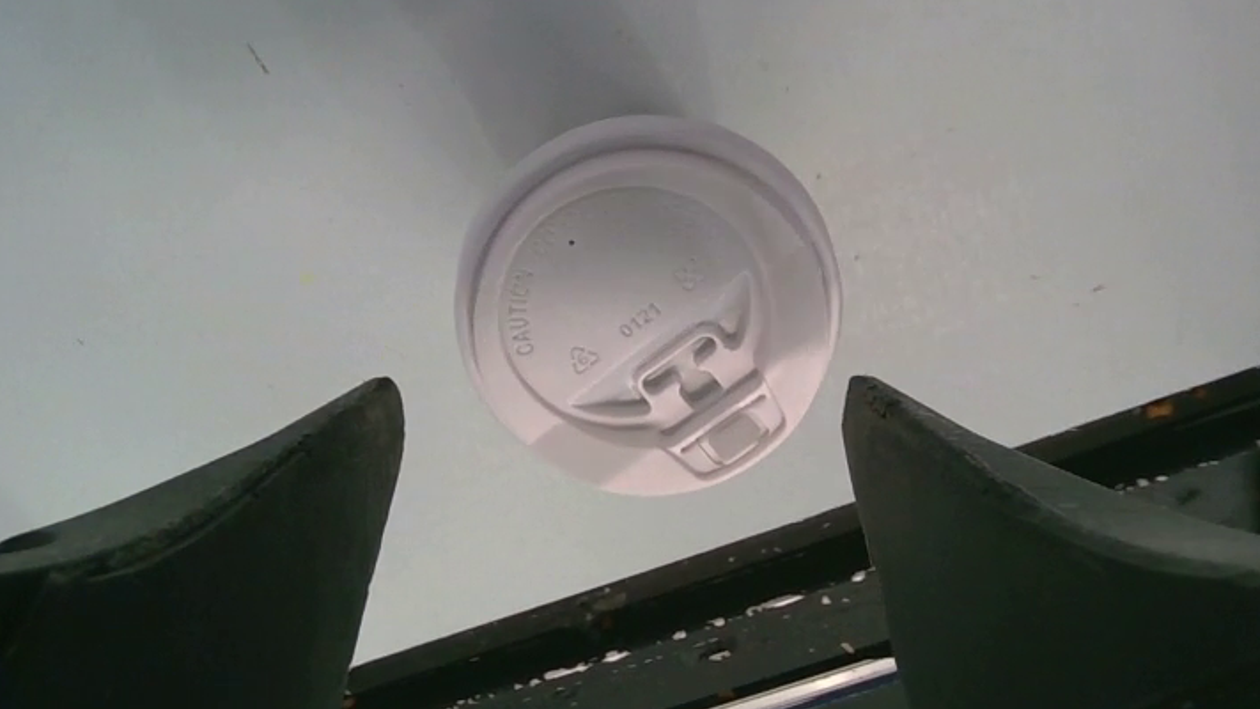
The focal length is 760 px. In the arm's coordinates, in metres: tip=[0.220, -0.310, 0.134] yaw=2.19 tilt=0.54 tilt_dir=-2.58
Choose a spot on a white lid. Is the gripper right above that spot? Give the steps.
White lid: pixel (649, 275)
Going straight down, the gripper lands at: (619, 353)
Offset right in the picture ≈ 0.006 m
Offset up in the picture ≈ 0.018 m
Picture right, in the arm's axes = (cos(yaw), sin(yaw)) = (cos(2.19), sin(2.19)) = (-0.580, 0.814)
Picture up, in the arm's axes = (-sin(yaw), cos(yaw)) = (-0.814, -0.580)
Move = offset right × picture right + offset up × picture up = 0.006 × (-0.580, 0.814) + 0.018 × (-0.814, -0.580) = (-0.018, -0.006) m
Target = tip + move = (0.220, -0.310) + (-0.018, -0.006) = (0.202, -0.316) m
Length of the move = √((-0.018)² + (-0.006)²) = 0.019 m
Lined up (within 0.02 m)? 0.019 < 0.02, so yes
